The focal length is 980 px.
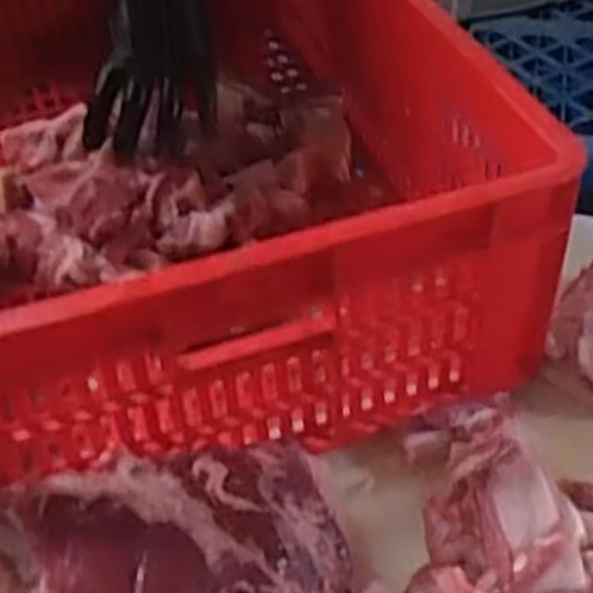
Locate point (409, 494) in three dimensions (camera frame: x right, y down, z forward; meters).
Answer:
(0.070, 0.123, 0.607)

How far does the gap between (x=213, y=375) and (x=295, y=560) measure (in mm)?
109

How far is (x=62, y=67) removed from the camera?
104.7cm

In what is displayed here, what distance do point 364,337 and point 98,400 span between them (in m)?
0.153

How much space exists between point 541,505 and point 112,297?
0.256m

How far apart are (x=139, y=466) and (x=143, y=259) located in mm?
218

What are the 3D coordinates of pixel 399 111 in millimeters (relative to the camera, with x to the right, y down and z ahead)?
(79, -141, 747)

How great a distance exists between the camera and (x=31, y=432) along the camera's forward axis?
1.756ft

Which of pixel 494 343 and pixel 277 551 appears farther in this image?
pixel 494 343

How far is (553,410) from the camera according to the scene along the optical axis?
2.118 feet

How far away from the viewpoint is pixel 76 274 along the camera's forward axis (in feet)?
2.398

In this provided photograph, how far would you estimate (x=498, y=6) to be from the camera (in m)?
2.208

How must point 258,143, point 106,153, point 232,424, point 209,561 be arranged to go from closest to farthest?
1. point 209,561
2. point 232,424
3. point 106,153
4. point 258,143

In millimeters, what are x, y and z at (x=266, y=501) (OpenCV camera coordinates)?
(-16, 113, 546)

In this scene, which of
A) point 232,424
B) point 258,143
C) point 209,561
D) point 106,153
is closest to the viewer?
point 209,561

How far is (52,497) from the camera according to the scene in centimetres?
51.0

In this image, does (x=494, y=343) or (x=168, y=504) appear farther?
(x=494, y=343)

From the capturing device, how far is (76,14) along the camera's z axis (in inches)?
40.18

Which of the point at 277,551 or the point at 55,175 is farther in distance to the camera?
the point at 55,175

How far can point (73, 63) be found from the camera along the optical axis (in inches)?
41.34

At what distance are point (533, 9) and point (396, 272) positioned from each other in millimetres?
1873

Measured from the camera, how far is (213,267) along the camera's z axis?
49.9 cm
